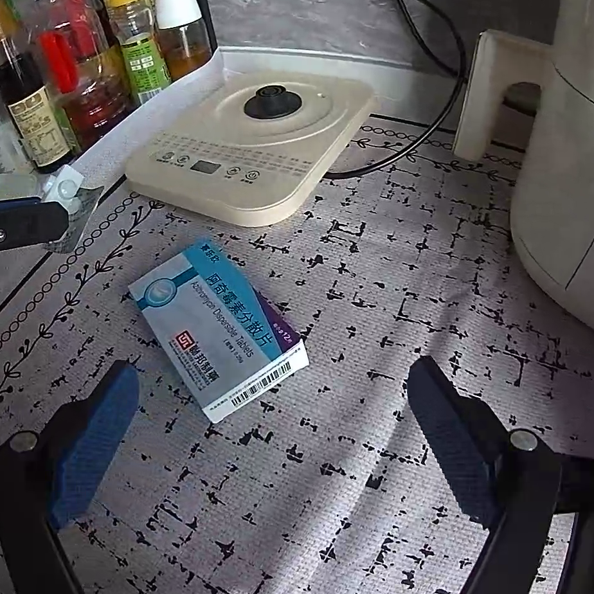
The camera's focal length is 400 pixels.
Operator: The blister pack at x=69, y=193 from the blue-and-white medicine box at x=224, y=328, distance?
Robot: 0.110 meters.
Operator: Edge to edge, how wide is the blue-and-white medicine box at x=224, y=328?
Robot: 0.063 meters.
Operator: Checking: how far is the blister pack at x=69, y=193 from my camera right now?
Robot: 0.184 meters.
